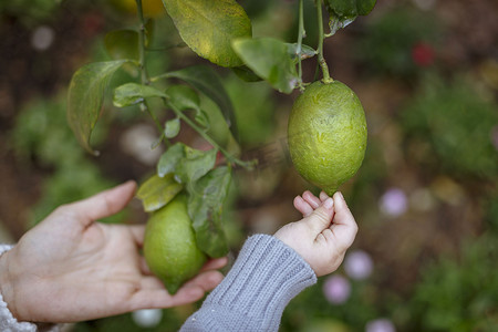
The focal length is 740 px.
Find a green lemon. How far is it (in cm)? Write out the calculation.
Pixel: (327, 134)
Endpoints: (327, 193), (328, 83)
Span in pixels = sqrt((328 - 327)^2 + (193 - 83)^2) = 110 px
Physical span ≈ 8.0 cm
Distance = focal length * physical span / span in pixels = 740 * 8.0 / 110 = 53.8 cm
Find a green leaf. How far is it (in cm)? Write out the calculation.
Pixel: (89, 97)
Endpoints: (78, 139), (100, 62)
Span in pixels = sqrt((100 - 78)^2 + (139 - 62)^2) = 80 px
Physical span ≈ 6.4 cm
Distance = focal length * physical span / span in pixels = 740 * 6.4 / 80 = 59.2 cm
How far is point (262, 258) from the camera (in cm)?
61.6
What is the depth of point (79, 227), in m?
0.766
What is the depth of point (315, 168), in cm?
54.1
